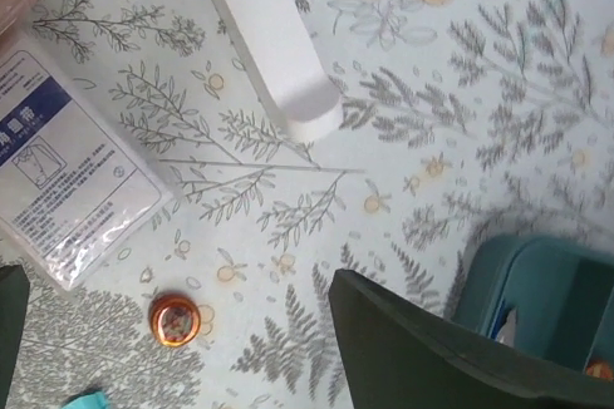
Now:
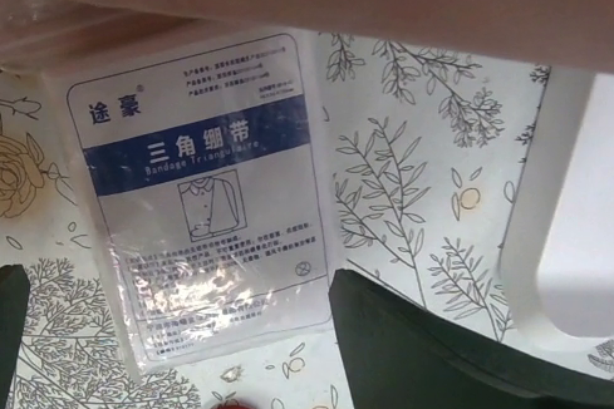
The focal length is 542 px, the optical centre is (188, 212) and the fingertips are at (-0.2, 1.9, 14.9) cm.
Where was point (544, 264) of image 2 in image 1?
[272, 91]
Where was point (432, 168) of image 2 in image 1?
[178, 77]
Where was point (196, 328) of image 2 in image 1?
[80, 242]
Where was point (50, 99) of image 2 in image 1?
out of view
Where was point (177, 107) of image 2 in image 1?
out of view
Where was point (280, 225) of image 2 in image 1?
[87, 153]
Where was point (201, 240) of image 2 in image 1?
[45, 185]
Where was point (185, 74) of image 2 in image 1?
out of view
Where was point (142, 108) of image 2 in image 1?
out of view
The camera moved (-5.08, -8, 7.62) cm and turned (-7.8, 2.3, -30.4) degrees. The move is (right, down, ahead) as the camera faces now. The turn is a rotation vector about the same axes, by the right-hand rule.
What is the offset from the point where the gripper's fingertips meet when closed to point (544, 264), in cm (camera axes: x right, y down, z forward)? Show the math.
In image 1: (272, 91)
Lens distortion: small
Corrected for the turn = (272, 91) rotated by (7.8, -2.3, 30.4) degrees = (324, 72)
Disparity in x = 324 - 544 = -220 px
Pixels from centre = 324 - 188 = 136 px
Depth = (focal length * move right - pixels from centre * move ahead) / disparity = (542 * (-5.08) - 136 * 7.62) / (-220) = (-2753.36 - 1036.32) / (-220) = -3789.68 / (-220) = 17.2 cm
Right of the camera = (x - centre x) * depth / focal length = (544 - 188) * 17.2 / 542 = 11.3 cm
Down from the camera = (y - centre y) * depth / focal length = (264 - 212) * 17.2 / 542 = 1.7 cm
From the fingertips = (right, down, depth) - fingertips = (11.3, 1.7, 17.2) - (-0.2, 1.9, 14.9) = (11.5, -0.2, 2.3) cm
Would the fingertips close on that exact spot? no
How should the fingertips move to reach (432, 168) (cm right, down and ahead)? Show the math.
In image 1: (178, 77)
Lens distortion: small
Corrected for the turn = (178, 77) rotated by (7.8, -2.3, 30.4) degrees = (249, 8)
Disparity in x = 249 - 432 = -183 px
Pixels from centre = 249 - 188 = 61 px
Depth = (focal length * move right - pixels from centre * move ahead) / disparity = (542 * (-5.08) - 61 * 7.62) / (-183) = (-2753.36 - 464.82) / (-183) = -3218.18 / (-183) = 17.6 cm
Right of the camera = (x - centre x) * depth / focal length = (432 - 188) * 17.6 / 542 = 7.9 cm
Down from the camera = (y - centre y) * depth / focal length = (168 - 212) * 17.6 / 542 = -1.4 cm
From the fingertips = (right, down, depth) - fingertips = (7.9, -1.4, 17.6) - (-0.2, 1.9, 14.9) = (8.1, -3.3, 2.7) cm
Would the fingertips close on that exact spot? no
